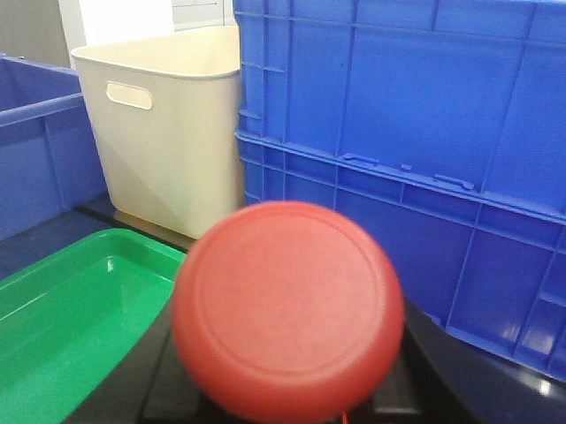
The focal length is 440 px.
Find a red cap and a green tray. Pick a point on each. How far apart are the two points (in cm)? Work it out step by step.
Red cap: at (287, 299), depth ≈ 7.3 cm
Green tray: at (75, 309), depth ≈ 47.6 cm
Gap across the image ≈ 24.7 cm
Depth gap = 47.6 − 7.3 = 40.3 cm
Straight-line distance = √(gap across the image² + depth gap²) = √(24.7² + 40.3²) = 47.3 cm
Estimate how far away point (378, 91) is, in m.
0.396
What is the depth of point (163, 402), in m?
0.071
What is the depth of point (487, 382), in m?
0.070
